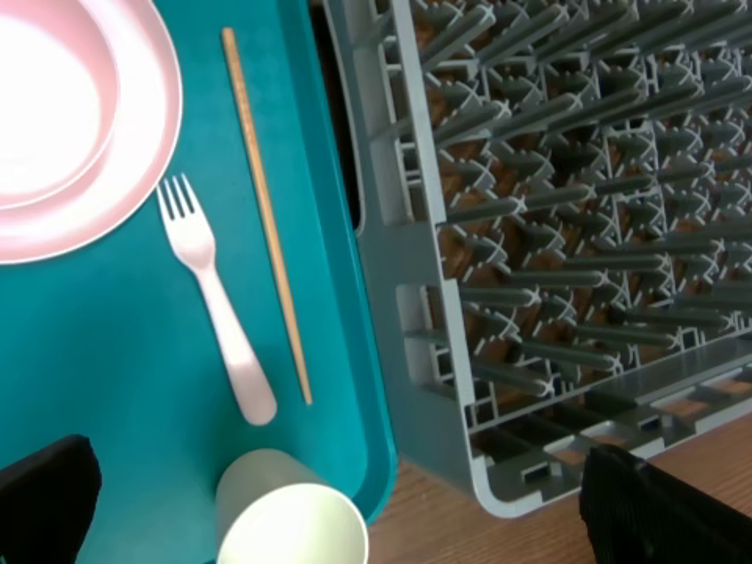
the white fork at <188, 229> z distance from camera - 299 millimetres.
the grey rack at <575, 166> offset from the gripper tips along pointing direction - 318 millimetres.
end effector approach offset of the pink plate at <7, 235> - 180 millimetres.
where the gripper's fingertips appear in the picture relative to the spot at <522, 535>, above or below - Above.
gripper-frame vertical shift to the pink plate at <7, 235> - Down: 23 millimetres.
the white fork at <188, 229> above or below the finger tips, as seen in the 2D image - Above.
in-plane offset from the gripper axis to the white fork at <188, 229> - Left: 89 millimetres; down: 31 millimetres.
